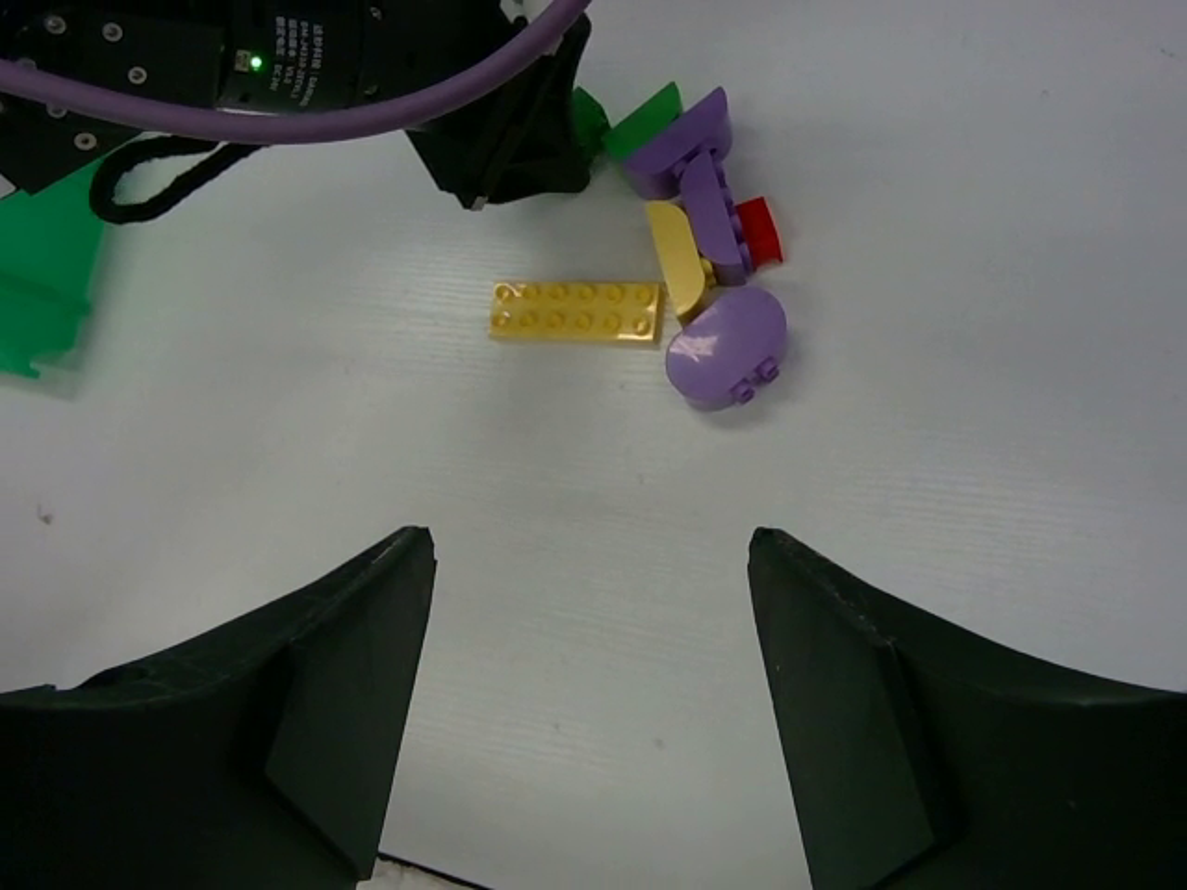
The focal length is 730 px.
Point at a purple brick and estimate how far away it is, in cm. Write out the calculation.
Position in the image: (701, 128)
Opposite edges: (634, 189), (728, 116)
Span in pixels = sqrt((728 - 634)^2 + (189 - 116)^2) = 119 px
Real span ≈ 5.8 cm
Depth = focal length * real span / span in pixels = 730 * 5.8 / 119 = 35.6 cm
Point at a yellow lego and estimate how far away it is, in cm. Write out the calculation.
Position in the image: (533, 310)
Opposite edges: (492, 309), (661, 314)
Span in pixels = sqrt((661 - 492)^2 + (314 - 309)^2) = 169 px
Real span ≈ 9.6 cm
Depth = focal length * real span / span in pixels = 730 * 9.6 / 169 = 41.5 cm
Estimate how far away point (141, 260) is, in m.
0.50
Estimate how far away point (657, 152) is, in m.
0.37
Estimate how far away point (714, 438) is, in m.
0.37
